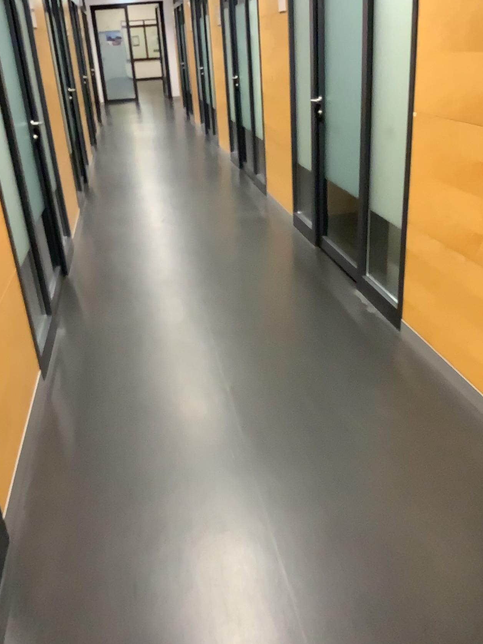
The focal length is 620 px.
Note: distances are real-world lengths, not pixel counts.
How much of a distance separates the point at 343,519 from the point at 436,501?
1.03 ft

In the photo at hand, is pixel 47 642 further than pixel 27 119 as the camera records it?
No

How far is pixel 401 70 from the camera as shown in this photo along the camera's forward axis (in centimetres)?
283

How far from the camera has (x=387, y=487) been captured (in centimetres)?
210

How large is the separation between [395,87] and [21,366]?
209 centimetres

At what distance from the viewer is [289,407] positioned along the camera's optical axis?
2.61 meters

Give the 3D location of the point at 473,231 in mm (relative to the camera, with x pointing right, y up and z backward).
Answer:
(886, 347, -2357)

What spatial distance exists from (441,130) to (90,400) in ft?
6.15

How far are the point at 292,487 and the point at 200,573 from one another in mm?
471

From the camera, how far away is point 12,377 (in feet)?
6.97

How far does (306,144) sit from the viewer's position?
187 inches

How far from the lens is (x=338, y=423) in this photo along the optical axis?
2468mm

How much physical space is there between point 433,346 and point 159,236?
277 cm

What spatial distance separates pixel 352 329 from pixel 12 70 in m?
2.37

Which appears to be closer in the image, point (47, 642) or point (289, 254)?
point (47, 642)

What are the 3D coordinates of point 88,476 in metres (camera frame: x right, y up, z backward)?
(-0.56, -0.56, -2.26)

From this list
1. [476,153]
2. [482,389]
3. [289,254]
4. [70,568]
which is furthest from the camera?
[289,254]

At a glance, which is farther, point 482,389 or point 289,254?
point 289,254

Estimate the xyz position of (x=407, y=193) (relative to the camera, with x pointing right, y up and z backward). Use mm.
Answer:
(773, 597, -2880)

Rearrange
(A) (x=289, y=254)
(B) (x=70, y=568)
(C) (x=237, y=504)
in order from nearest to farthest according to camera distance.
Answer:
(B) (x=70, y=568) < (C) (x=237, y=504) < (A) (x=289, y=254)

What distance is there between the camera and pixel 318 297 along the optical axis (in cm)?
367

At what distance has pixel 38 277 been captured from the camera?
330cm

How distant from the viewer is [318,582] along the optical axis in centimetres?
175
